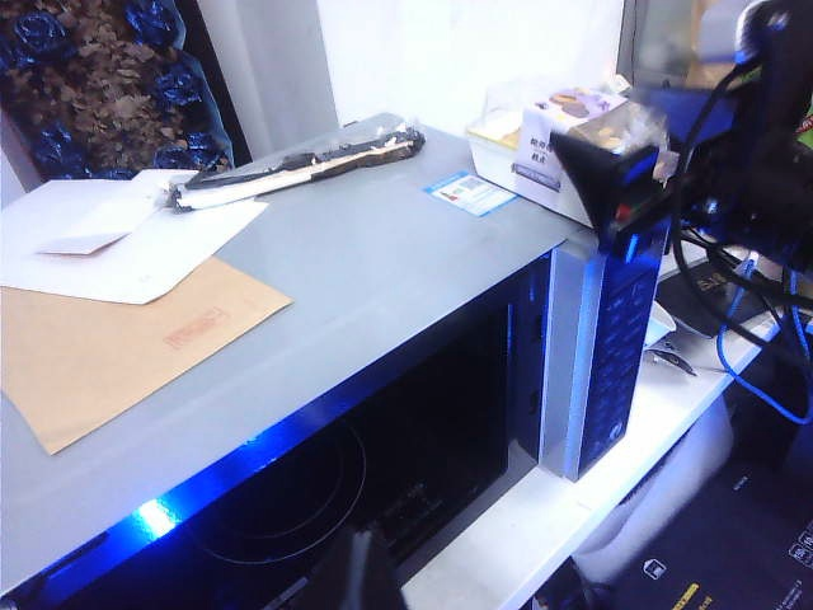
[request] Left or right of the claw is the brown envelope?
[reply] left
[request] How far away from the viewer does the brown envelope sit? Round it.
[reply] 32 centimetres
